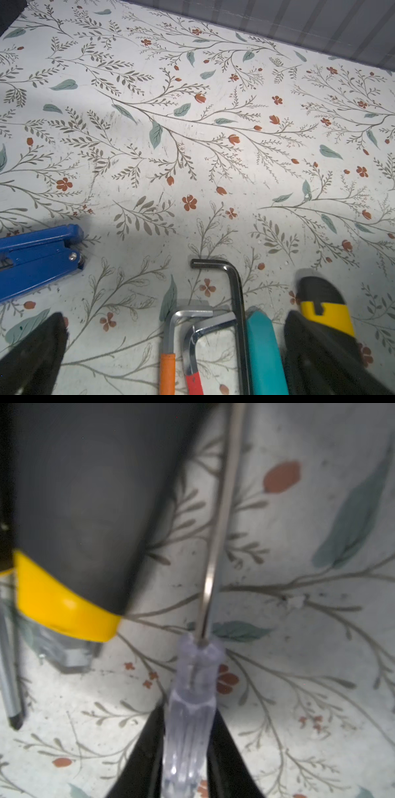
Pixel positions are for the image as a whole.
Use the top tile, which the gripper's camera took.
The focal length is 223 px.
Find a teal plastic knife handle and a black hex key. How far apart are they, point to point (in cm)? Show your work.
Teal plastic knife handle: pixel (265, 349), depth ~ 17.7 cm
Black hex key: pixel (234, 290), depth ~ 20.1 cm
Difference in the image plane ~ 3.9 cm
Depth difference = 20.1 - 17.7 = 2.4 cm
Distance = sqrt(difference in the image plane**2 + depth difference**2) = sqrt(3.9**2 + 2.4**2) = 4.6 cm
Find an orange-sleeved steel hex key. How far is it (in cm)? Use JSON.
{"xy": [167, 364], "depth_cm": 16.4}
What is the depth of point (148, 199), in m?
0.23
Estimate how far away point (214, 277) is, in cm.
20.6
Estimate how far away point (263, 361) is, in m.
0.17
